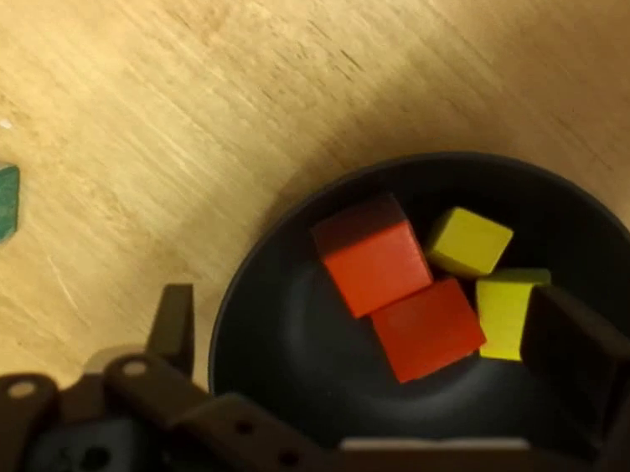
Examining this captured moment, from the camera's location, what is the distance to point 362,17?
264mm

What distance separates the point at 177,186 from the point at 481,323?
148 mm

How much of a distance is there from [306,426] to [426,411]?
64mm

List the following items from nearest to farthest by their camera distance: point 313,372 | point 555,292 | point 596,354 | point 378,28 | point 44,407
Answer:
1. point 44,407
2. point 596,354
3. point 555,292
4. point 378,28
5. point 313,372

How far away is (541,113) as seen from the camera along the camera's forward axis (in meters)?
0.28

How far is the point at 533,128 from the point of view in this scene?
0.920 ft

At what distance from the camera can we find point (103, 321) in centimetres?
29.2

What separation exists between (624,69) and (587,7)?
31 mm

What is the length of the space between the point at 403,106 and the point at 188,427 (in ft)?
0.70

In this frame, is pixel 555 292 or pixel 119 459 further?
pixel 555 292

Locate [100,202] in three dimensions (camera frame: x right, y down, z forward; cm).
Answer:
(-9.9, -1.5, 27.7)

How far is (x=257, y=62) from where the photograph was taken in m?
0.27

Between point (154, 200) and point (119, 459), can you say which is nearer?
point (119, 459)

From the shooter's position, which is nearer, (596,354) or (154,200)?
(596,354)

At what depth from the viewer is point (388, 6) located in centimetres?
26.3

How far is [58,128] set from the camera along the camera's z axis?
0.876 feet

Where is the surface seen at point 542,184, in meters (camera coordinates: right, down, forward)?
(0.082, -0.019, 0.235)

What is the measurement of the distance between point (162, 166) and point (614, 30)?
20.0 cm

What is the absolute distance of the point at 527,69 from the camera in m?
0.27

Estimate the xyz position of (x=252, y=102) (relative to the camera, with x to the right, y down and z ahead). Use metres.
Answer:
(-0.028, -0.058, 0.270)

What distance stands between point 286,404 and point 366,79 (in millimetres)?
149

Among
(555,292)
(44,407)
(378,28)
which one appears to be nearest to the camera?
(44,407)

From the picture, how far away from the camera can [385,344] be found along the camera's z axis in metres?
0.27
